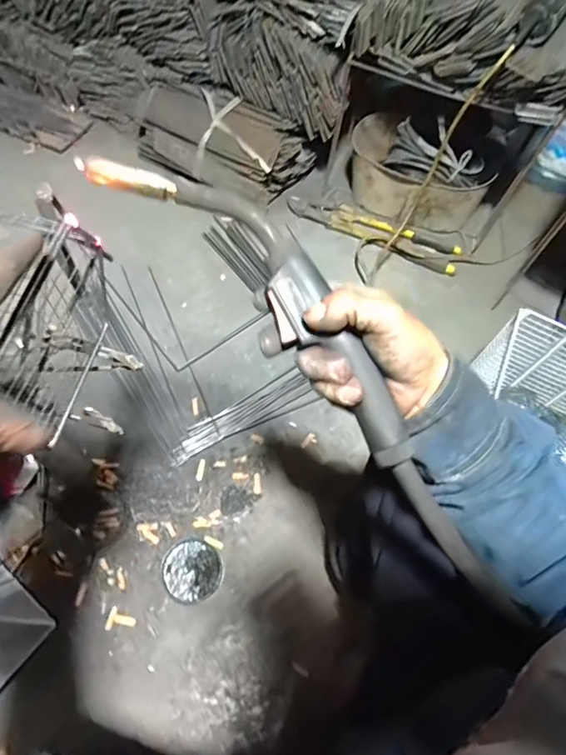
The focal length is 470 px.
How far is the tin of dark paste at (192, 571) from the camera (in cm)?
77.6
